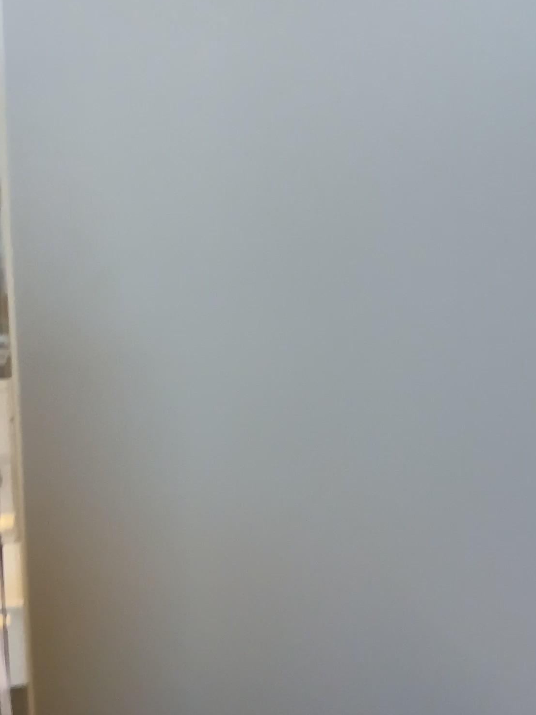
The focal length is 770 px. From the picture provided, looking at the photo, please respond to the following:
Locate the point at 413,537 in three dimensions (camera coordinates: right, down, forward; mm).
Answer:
(61, 75, 327)

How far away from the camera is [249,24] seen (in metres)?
0.25

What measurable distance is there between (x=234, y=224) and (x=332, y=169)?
4 cm

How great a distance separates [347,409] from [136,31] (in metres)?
0.15

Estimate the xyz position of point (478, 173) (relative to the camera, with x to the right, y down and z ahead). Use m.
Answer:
(0.08, -0.07, 0.30)

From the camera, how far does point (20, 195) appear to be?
0.80ft

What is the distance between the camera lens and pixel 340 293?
29cm

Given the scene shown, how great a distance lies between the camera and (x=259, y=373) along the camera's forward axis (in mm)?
283

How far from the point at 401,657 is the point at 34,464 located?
0.18 metres

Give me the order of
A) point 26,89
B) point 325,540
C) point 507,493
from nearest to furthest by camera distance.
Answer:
point 26,89 → point 325,540 → point 507,493

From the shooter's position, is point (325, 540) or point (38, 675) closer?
point (38, 675)

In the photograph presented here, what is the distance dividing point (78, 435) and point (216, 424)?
0.16ft

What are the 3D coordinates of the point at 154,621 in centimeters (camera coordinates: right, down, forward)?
(-4, 10, 29)

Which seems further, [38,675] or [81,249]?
[38,675]

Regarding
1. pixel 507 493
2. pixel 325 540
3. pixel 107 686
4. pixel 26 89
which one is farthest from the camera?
pixel 507 493

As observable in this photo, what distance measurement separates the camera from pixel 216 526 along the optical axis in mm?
290

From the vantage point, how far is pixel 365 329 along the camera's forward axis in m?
0.30

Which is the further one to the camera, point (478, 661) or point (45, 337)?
point (478, 661)

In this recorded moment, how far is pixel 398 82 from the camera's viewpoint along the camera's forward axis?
28cm

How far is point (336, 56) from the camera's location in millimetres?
267

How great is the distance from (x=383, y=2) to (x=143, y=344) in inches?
5.7

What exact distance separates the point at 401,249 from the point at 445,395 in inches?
2.5

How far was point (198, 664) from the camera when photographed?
0.99ft
